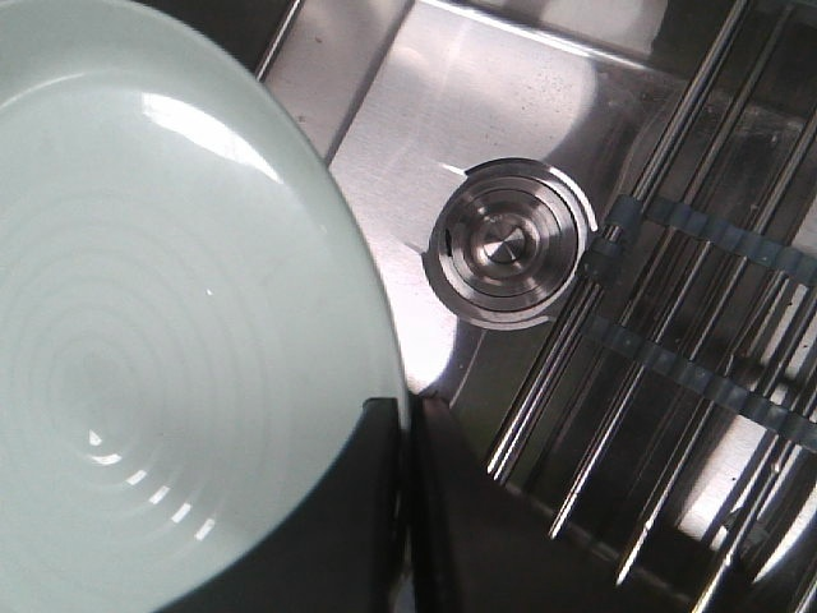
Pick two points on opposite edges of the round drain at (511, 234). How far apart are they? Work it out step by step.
Actual size ≈ 13.5 cm
Endpoints: (468, 321), (547, 165)
Apparent size = √((547 - 468)² + (321 - 165)²) = 175 px
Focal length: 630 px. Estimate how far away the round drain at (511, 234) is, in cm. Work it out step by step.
Depth = focal length · actual size / apparent size = 630 · 13.5 / 175 = 48.6 cm
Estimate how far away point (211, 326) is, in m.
0.14
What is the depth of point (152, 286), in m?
0.15
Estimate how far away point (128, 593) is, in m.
0.15
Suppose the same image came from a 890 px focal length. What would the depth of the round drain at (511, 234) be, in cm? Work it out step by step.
Depth = focal length · actual size / apparent size = 890 · 13.5 / 175 = 68.7 cm
